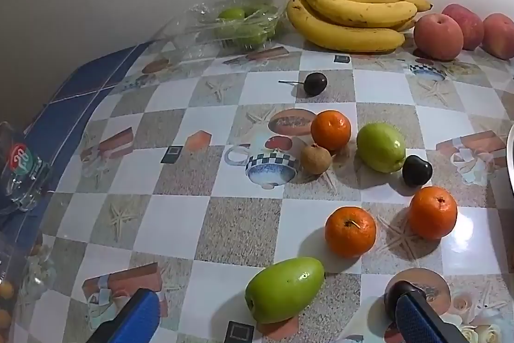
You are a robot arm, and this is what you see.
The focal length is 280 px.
The green fruit located at column 285, row 289 or the brown fruit located at column 316, row 158, which one is longer in real life?
=> the green fruit
What vertical direction in the picture is the brown fruit located at column 316, row 158 from the green fruit located at column 285, row 289, up or down?
=> up
